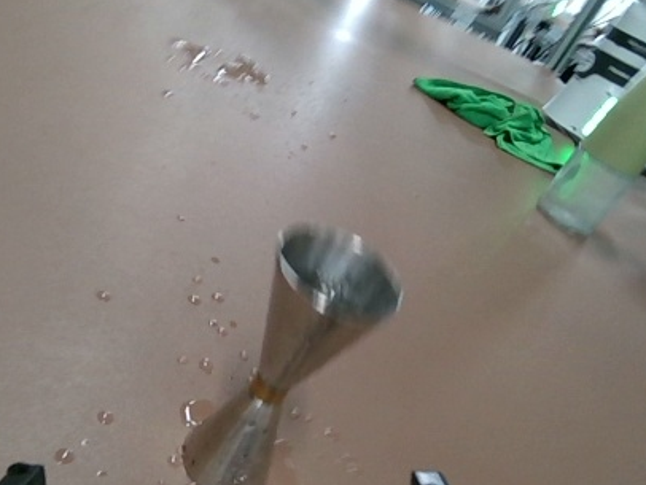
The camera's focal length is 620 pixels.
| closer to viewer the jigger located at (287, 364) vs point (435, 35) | the jigger located at (287, 364) |
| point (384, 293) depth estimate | 0.233 m |
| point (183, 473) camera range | 0.259 m |
